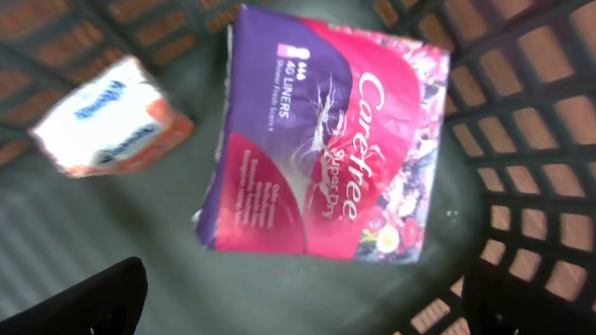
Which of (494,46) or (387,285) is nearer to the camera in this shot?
(494,46)

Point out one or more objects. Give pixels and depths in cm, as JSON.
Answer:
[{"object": "pink Carefree liner pack", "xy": [327, 149], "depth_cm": 15.8}, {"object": "white-and-orange box", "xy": [112, 116], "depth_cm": 12.3}]

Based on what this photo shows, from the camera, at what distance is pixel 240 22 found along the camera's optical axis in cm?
15.7

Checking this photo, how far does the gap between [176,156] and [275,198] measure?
0.09m

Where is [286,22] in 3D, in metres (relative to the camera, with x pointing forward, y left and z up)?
(0.157, 0.007, 0.076)

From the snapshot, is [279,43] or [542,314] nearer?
[542,314]

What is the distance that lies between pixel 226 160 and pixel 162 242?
0.09m

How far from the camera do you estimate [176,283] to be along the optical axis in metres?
0.20

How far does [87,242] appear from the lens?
0.20 meters

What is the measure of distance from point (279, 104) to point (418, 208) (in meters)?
0.10

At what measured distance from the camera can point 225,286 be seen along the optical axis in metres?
0.21

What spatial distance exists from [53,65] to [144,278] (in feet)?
0.36

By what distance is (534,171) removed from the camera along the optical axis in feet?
0.58

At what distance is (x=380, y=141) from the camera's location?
163 millimetres

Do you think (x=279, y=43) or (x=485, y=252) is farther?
(x=485, y=252)

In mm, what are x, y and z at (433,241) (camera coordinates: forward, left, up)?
(227, -101, -55)

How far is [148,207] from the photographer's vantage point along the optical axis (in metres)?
0.20

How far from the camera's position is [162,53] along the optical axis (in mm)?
173
